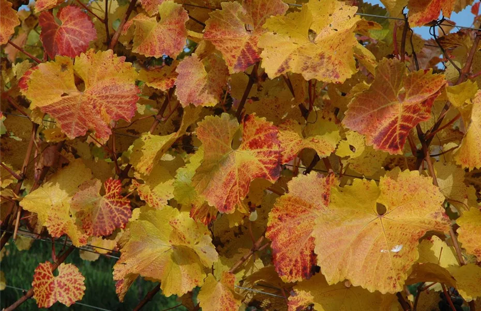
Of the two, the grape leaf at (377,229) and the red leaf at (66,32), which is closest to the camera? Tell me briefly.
The grape leaf, it seems.

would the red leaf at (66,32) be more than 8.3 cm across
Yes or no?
No

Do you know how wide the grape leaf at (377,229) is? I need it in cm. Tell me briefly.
Looks like 14.1 cm.

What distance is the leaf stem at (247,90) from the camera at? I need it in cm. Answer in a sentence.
Its depth is about 98.2 cm.

